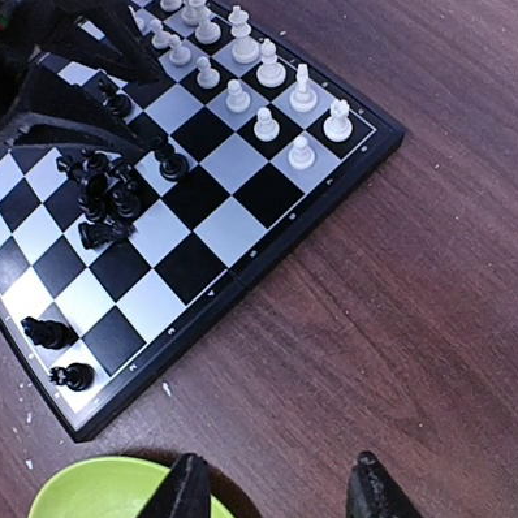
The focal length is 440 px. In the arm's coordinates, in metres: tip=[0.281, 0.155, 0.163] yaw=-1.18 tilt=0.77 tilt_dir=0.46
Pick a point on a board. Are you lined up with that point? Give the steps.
Board: at (191, 268)
Going straight down, the gripper lands at: (295, 426)
Error right in the image ≈ -0.058 m
Error up in the image ≈ 0.091 m
Image right, in the arm's axes = (cos(yaw), sin(yaw)) = (cos(-1.18), sin(-1.18)) = (0.381, -0.925)
Image up, in the arm's axes = (-sin(yaw), cos(yaw)) = (0.925, 0.381)
Move = error right * image right + error up * image up = -0.058 * (0.381, -0.925) + 0.091 * (0.925, 0.381) = (0.062, 0.088) m
New position = tip + move = (0.281, 0.155) + (0.062, 0.088) = (0.343, 0.243) m
Distance to move = sqrt(0.062^2 + 0.088^2) = 0.108 m
Lined up (within 0.02 m)? 0.108 >= 0.02, so no
